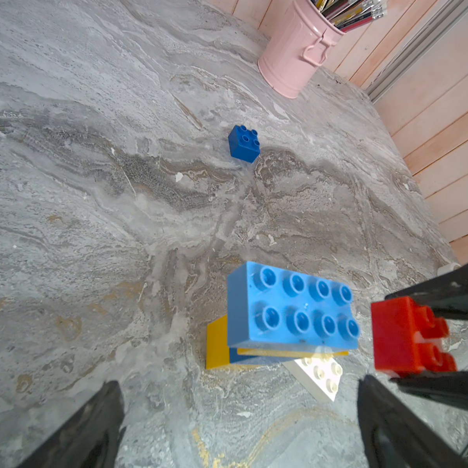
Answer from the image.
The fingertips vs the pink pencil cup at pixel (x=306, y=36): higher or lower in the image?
Lower.
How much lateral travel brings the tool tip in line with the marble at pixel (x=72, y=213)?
Left by 12.6 centimetres.
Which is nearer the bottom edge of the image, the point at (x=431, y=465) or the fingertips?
The point at (x=431, y=465).
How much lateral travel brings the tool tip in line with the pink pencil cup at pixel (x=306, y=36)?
Right by 9.4 centimetres.
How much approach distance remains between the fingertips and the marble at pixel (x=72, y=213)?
12.1 centimetres.
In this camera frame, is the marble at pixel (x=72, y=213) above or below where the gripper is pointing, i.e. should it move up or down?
Up.
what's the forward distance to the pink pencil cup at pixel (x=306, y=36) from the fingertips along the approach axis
39.5 centimetres.
